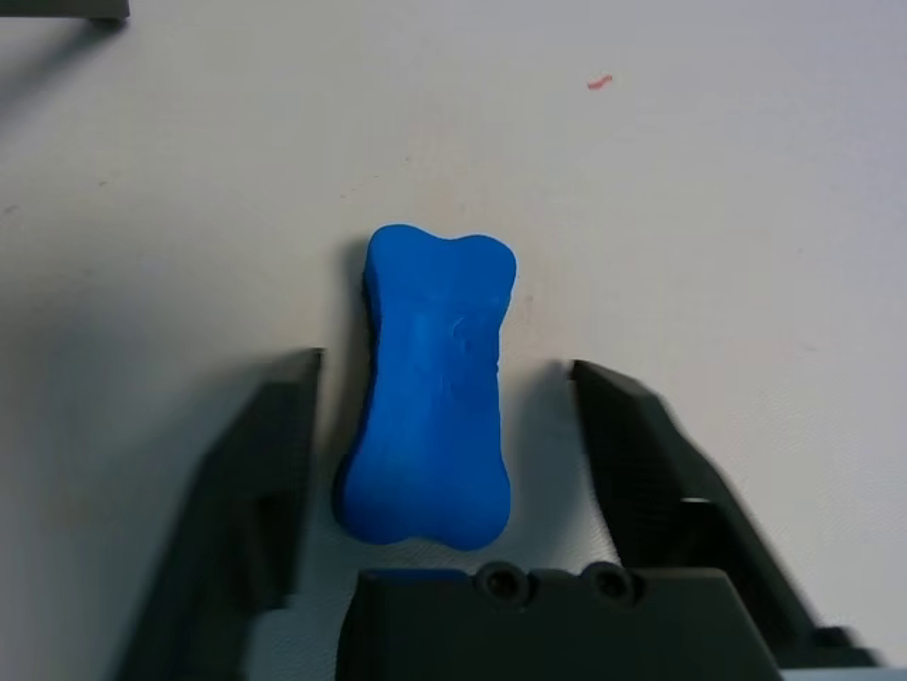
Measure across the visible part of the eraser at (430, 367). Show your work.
True size ≈ 7.0 cm
Opposite edges: (419, 538), (439, 237)
Size in pixels = √((439 - 419)² + (538 - 237)²) = 302 px
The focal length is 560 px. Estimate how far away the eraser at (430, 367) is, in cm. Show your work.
Depth = focal length · true size / size in pixels = 560 · 7.0 / 302 = 13.0 cm
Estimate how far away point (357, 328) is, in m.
0.142
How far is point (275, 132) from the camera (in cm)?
14.9
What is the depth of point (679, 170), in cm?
16.3
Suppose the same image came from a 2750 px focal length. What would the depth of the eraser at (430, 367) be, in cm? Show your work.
Depth = focal length · true size / size in pixels = 2750 · 7.0 / 302 = 63.7 cm
